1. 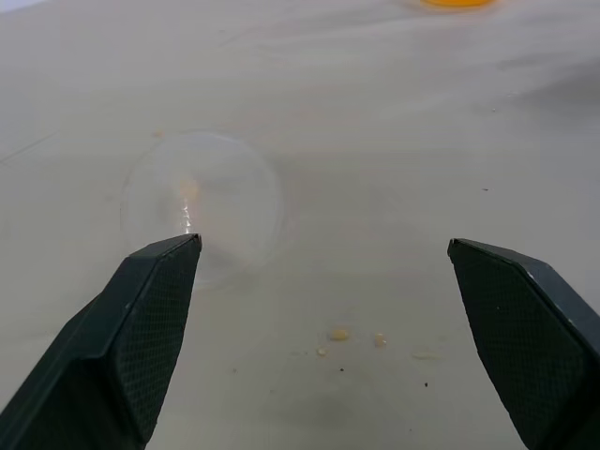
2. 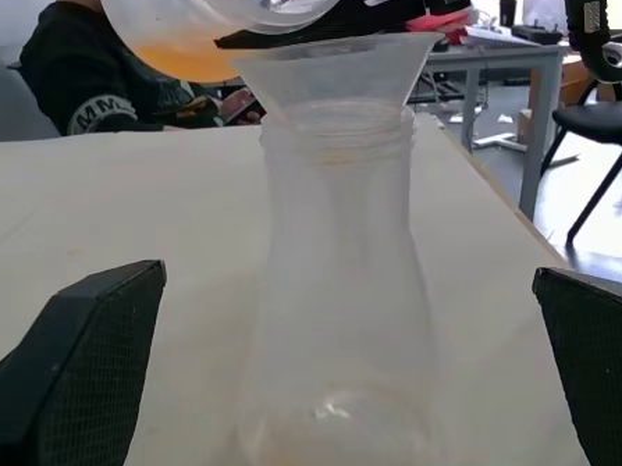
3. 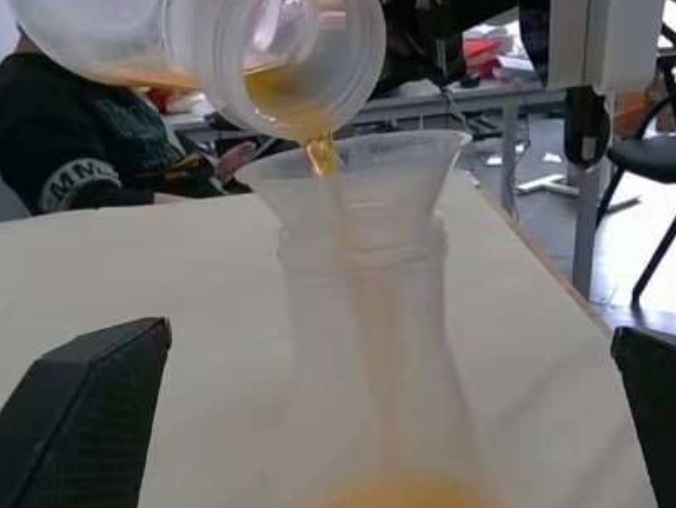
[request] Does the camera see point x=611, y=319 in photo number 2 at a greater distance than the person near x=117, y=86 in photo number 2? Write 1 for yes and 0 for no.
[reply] 0
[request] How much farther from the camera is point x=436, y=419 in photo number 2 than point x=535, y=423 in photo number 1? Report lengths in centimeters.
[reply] 17.0
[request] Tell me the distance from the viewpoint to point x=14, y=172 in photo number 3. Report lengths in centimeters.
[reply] 92.5
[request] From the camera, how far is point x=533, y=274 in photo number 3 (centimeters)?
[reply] 47.3
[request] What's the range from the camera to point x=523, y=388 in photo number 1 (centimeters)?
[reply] 6.9
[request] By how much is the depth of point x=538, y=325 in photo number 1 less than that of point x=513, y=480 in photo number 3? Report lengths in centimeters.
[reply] 20.5
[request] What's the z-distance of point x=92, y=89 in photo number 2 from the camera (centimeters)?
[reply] 90.2
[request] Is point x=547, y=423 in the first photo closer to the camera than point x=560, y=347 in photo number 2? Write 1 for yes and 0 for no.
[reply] 1
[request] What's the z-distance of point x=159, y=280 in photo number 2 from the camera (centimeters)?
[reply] 10.0
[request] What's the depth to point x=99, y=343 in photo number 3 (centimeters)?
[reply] 8.2
